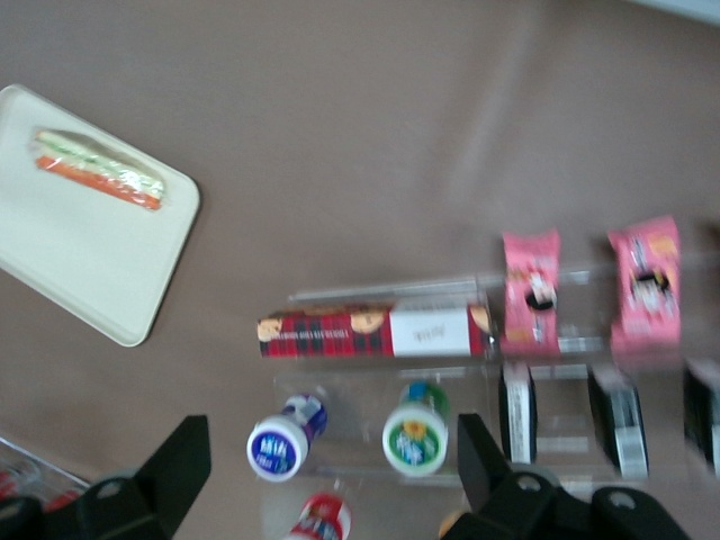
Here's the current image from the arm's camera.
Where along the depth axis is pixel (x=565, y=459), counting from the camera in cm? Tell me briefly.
Estimated at 48.7 cm.
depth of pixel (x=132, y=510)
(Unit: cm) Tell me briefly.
I'd say 8.8 cm.
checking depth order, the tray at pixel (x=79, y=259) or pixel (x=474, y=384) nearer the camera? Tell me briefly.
Pixel (x=474, y=384) is the nearer one.
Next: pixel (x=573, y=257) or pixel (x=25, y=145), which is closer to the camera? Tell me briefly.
The closer one is pixel (x=573, y=257).
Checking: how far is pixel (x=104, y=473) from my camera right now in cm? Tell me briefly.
Estimated at 65.7 cm.
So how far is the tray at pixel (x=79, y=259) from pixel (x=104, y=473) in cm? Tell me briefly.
I'd say 32.9 cm.
